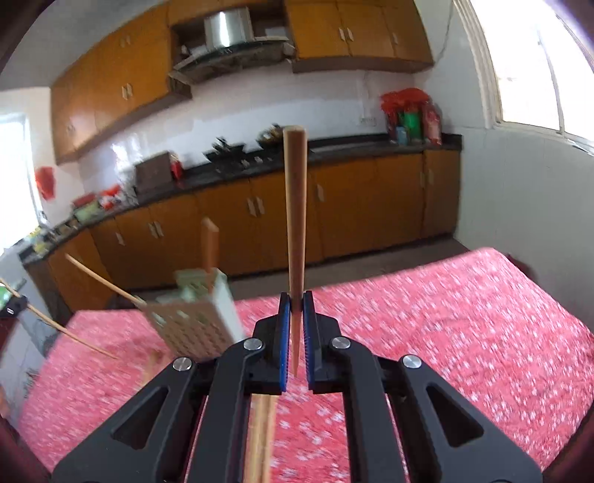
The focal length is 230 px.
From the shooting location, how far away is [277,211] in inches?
56.79

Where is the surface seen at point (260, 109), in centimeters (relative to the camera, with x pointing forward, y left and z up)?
(164.4, 29.9, 108.6)

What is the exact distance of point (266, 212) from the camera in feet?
4.733

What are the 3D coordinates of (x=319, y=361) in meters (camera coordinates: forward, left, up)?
(0.072, -0.008, -0.042)

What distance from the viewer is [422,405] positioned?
0.046m

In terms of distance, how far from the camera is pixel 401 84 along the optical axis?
1.575 m

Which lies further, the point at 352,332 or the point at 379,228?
the point at 379,228

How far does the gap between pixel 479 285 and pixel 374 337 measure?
264 millimetres

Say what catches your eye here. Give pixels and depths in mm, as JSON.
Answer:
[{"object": "basket", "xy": [196, 323], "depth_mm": 272}, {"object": "cloth", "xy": [445, 334], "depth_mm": 289}]

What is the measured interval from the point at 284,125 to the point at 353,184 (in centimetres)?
81.9

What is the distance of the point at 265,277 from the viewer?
5.440 feet

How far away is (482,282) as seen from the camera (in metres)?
0.362

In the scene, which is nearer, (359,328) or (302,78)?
(359,328)

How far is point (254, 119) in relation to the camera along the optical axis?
1.678 m

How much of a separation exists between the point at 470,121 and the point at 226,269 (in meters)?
2.093

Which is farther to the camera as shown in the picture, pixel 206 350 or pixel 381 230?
pixel 381 230

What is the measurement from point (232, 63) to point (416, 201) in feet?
5.533

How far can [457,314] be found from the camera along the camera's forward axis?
31.6 centimetres
